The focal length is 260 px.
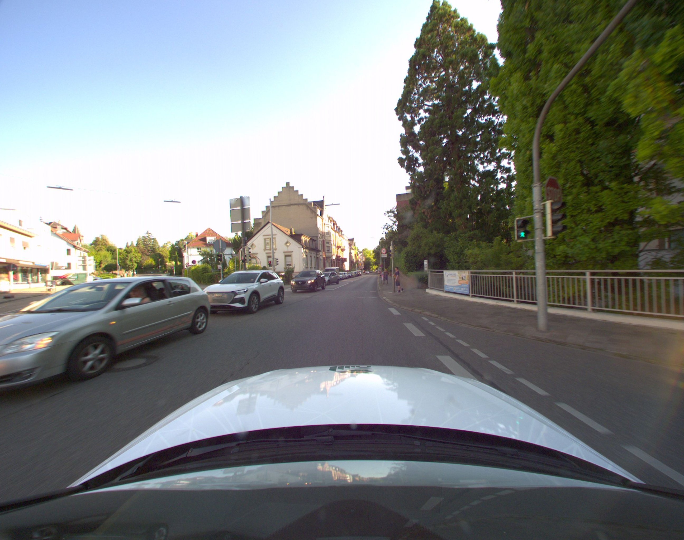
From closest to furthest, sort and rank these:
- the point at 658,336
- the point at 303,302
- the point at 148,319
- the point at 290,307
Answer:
the point at 148,319
the point at 658,336
the point at 290,307
the point at 303,302

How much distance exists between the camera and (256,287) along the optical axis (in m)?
9.69

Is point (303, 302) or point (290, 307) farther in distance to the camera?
point (303, 302)

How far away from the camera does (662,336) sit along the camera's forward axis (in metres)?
5.26

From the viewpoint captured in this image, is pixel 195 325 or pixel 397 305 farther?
pixel 397 305

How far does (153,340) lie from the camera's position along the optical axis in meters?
4.88

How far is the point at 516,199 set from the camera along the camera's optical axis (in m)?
9.81

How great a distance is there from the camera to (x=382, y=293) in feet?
56.0

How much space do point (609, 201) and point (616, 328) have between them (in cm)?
325

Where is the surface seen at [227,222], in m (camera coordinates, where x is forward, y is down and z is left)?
(18.40, -3.23, 8.56)

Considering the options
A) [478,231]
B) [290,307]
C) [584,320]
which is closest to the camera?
[584,320]

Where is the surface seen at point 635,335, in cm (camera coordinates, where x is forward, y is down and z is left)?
(545, 140, -615)

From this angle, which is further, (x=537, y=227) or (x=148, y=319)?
(x=537, y=227)

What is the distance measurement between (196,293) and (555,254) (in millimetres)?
10684

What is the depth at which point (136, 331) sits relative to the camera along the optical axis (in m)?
4.46

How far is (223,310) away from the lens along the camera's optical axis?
8.86 metres

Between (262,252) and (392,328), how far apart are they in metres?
39.2

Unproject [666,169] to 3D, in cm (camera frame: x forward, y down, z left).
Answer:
(499, -191, -623)

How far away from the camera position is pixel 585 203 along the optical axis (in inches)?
279

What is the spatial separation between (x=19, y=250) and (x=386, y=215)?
44.0m

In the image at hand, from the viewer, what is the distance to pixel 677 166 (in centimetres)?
518

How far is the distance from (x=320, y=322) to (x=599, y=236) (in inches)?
315

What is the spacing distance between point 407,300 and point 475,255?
3697mm
